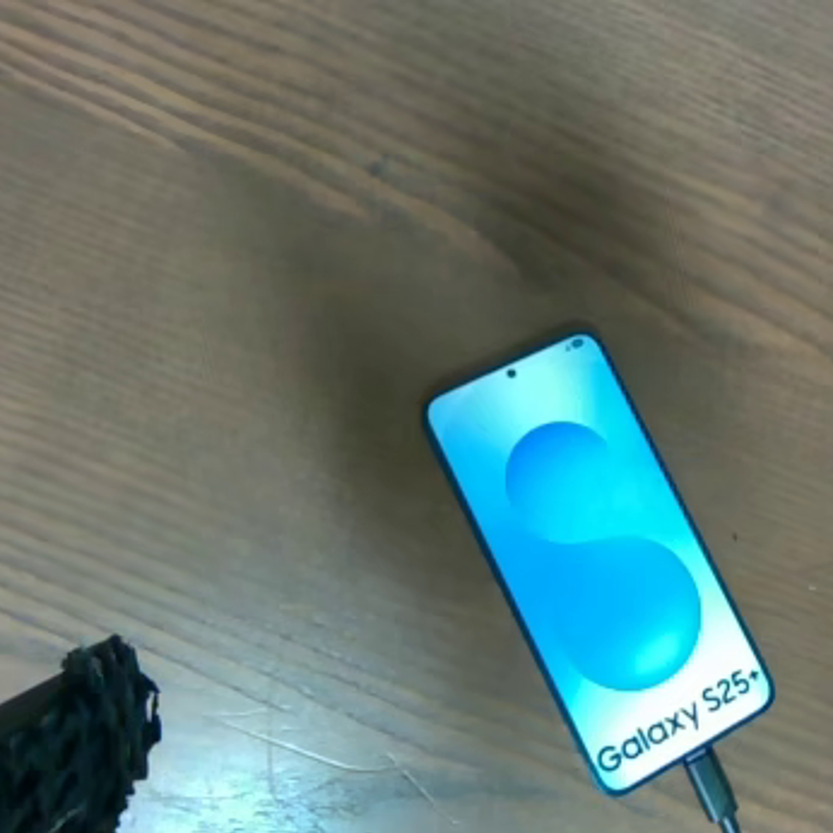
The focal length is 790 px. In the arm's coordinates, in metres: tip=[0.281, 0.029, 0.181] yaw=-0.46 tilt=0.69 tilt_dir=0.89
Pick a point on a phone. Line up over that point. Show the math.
Phone: pixel (619, 600)
Spot straight below the gripper: (416, 642)
Offset right in the image ≈ 0.072 m
Offset up in the image ≈ 0.015 m
Image right, in the arm's axes = (cos(yaw), sin(yaw)) = (cos(-0.46), sin(-0.46)) = (0.896, -0.444)
Image up, in the arm's axes = (-sin(yaw), cos(yaw)) = (0.444, 0.896)
Move = offset right · image right + offset up · image up = 0.072 · (0.896, -0.444) + 0.015 · (0.444, 0.896) = (0.071, -0.019) m
Goal = tip + move = (0.281, 0.029) + (0.071, -0.019) = (0.352, 0.010) m
Distance to move = √(0.071² + (-0.019)²) = 0.073 m
Lined up already (within 0.02 m)? 0.073 ≥ 0.02, so no
